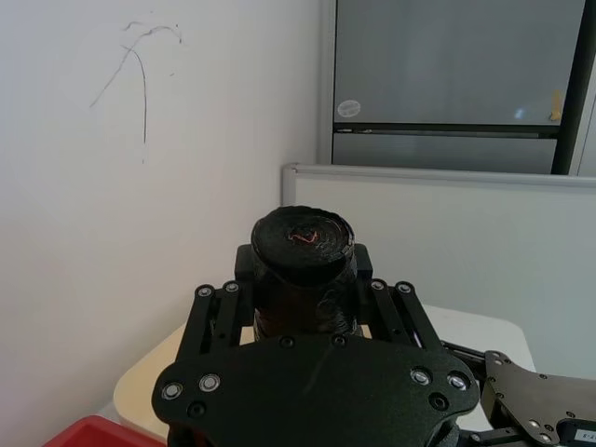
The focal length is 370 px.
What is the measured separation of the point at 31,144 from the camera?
32.9 centimetres

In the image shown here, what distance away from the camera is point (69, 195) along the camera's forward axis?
37.1 centimetres

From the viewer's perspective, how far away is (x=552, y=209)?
29.00 inches

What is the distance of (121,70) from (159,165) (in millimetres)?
125

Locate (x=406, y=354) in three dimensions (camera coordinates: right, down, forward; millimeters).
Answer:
(33, 39, 110)

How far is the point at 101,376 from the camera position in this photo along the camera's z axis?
43.3cm

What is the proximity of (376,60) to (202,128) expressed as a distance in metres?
0.739

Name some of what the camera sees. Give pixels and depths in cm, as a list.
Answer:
- bag (303, 247): 15.5 cm

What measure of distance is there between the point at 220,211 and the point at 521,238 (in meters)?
0.621

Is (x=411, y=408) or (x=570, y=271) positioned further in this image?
(x=570, y=271)

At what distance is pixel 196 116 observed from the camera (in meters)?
0.558

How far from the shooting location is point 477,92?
104.6 centimetres

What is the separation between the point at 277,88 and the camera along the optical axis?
824mm

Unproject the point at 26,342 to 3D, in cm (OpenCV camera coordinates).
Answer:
(-25.4, 11.0, 34.1)

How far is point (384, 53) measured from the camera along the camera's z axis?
1093 mm

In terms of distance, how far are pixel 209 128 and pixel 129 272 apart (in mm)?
265

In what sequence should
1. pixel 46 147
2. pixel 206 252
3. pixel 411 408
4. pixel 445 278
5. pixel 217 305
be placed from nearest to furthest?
pixel 411 408 < pixel 217 305 < pixel 46 147 < pixel 206 252 < pixel 445 278

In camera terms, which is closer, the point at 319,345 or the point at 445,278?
the point at 319,345
